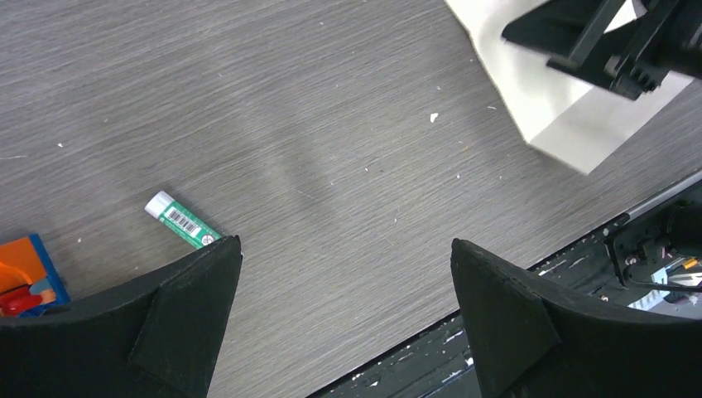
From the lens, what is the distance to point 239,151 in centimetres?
29.8

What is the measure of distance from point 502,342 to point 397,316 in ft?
0.863

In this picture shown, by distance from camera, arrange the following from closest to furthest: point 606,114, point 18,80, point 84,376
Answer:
point 84,376 → point 18,80 → point 606,114

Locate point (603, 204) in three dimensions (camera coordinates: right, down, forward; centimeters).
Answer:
(28.8, 0.3, 40.5)

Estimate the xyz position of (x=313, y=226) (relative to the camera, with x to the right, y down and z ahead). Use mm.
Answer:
(-33, 23, 321)

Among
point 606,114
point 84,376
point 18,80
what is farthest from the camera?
point 606,114

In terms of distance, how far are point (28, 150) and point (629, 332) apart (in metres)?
0.351

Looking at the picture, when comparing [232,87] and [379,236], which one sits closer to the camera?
[232,87]

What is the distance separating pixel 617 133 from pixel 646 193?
0.356 feet

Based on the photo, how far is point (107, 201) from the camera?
0.276m

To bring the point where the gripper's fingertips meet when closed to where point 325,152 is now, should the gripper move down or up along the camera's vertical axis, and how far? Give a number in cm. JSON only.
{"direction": "up", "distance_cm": 6.0}

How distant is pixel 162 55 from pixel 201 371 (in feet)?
0.834

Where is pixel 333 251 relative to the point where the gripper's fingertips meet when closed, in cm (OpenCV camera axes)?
(-1.4, 2.8, 17.9)

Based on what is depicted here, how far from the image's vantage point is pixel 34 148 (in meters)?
0.261

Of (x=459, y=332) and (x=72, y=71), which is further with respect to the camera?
(x=459, y=332)

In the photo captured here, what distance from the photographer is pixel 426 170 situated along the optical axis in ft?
1.126

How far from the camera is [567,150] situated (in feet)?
1.215

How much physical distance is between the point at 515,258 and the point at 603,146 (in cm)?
14.6

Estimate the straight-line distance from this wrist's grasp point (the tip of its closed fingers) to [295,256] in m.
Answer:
0.179

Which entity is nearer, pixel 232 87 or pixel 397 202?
pixel 232 87

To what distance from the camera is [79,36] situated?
26.0cm

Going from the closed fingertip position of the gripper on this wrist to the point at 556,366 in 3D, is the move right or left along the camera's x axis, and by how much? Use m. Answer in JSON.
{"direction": "right", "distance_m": 0.045}

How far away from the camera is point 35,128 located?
0.259m

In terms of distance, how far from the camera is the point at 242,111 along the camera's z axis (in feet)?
0.969

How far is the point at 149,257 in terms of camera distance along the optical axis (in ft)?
0.947

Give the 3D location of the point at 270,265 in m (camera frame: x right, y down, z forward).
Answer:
(-0.071, 0.056, 0.315)

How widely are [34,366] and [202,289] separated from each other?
5.7 cm
